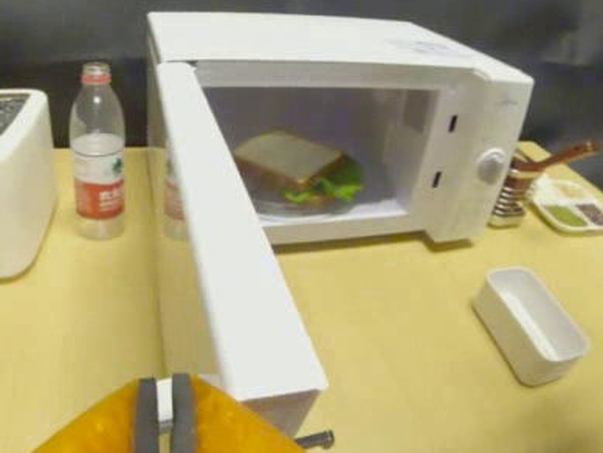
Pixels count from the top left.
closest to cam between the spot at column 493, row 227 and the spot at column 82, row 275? the spot at column 82, row 275
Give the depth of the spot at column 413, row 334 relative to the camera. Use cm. roughly 54.6 cm
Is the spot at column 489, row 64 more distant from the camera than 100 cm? nope
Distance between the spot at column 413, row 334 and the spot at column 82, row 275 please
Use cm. roughly 38.6 cm
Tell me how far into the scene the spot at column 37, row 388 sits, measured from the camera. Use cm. roughly 38.8 cm
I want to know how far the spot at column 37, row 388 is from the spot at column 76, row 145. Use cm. roughly 31.5 cm
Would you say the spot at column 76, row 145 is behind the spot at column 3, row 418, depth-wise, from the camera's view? yep
